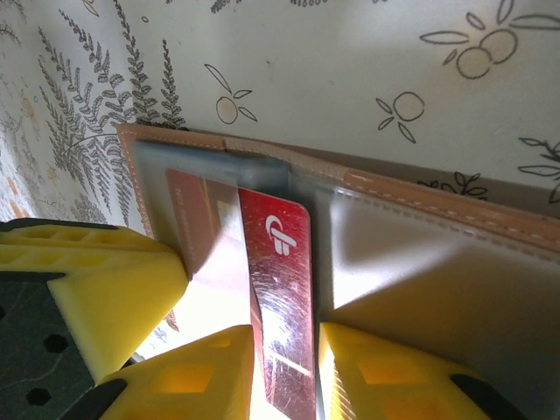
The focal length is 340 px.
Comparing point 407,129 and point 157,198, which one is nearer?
point 407,129

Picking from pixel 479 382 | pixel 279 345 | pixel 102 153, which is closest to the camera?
pixel 479 382

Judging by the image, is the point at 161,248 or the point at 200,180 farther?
the point at 161,248

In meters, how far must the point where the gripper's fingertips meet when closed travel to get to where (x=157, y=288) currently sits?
0.048

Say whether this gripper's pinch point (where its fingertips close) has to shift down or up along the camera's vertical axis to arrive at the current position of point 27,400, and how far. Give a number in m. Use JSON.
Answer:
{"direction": "down", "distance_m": 0.019}

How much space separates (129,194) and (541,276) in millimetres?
160

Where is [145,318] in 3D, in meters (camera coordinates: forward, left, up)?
(0.110, 0.044, -0.035)

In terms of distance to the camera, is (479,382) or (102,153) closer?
(479,382)

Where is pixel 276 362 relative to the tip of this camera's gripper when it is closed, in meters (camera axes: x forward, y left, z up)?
(0.021, 0.003, -0.016)

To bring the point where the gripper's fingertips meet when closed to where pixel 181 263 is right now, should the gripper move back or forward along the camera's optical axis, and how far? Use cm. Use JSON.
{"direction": "forward", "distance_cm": 2.9}

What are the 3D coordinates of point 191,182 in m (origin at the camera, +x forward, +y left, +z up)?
(0.102, 0.027, 0.008)

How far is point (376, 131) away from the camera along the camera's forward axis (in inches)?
2.82

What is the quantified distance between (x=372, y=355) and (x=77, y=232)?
0.115 meters

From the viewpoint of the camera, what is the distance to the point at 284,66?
0.079 meters

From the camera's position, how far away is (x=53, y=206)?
264mm

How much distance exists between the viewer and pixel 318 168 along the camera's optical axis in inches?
3.17

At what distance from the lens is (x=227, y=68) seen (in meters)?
0.091

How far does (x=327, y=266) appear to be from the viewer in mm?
87

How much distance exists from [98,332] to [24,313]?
1.9 cm

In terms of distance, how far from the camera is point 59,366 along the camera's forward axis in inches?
3.77

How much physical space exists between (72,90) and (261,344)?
0.143 meters

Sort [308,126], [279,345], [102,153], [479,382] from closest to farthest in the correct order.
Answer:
1. [479,382]
2. [308,126]
3. [279,345]
4. [102,153]

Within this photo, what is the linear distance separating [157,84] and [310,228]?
75mm

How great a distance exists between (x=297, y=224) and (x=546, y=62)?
0.054m

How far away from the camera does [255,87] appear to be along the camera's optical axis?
0.288 feet

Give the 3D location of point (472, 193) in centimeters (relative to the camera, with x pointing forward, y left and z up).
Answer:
(6.4, -3.6, 0.3)

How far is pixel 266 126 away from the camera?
0.297 feet
